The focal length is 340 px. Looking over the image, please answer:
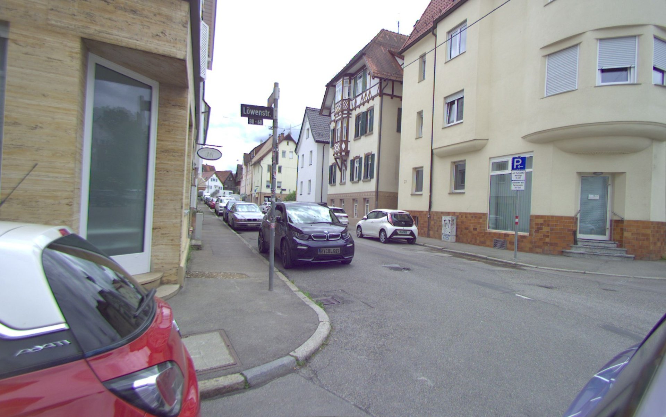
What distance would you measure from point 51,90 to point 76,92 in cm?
23

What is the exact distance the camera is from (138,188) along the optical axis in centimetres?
533

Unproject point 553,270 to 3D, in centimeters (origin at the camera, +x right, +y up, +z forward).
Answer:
(605, -170, 926)

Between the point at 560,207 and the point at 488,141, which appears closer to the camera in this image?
the point at 560,207

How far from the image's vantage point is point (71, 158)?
3.98 m

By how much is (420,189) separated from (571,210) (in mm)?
9506

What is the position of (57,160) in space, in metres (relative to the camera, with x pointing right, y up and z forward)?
(-3.08, 0.48, 3.92)

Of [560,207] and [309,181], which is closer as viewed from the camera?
[560,207]

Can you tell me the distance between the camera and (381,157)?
23407 millimetres

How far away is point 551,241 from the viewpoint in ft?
37.9

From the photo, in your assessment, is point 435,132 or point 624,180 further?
point 435,132

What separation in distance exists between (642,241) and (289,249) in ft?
36.1

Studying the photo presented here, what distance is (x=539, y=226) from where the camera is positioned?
12.0 meters

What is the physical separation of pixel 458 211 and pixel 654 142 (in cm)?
693

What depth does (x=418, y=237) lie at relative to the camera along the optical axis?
17.1 m

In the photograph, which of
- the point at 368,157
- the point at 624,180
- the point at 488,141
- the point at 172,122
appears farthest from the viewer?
the point at 368,157

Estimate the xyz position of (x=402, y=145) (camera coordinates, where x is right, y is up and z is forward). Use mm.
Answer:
(4368, 3345, 20325)

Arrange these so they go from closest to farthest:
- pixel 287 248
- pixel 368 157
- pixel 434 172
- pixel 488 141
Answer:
pixel 287 248
pixel 488 141
pixel 434 172
pixel 368 157

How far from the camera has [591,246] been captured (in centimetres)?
1112

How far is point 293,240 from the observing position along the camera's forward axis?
8.01 metres

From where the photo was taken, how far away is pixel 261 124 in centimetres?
559

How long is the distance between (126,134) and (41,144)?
115 cm

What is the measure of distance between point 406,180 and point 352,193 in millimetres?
7379
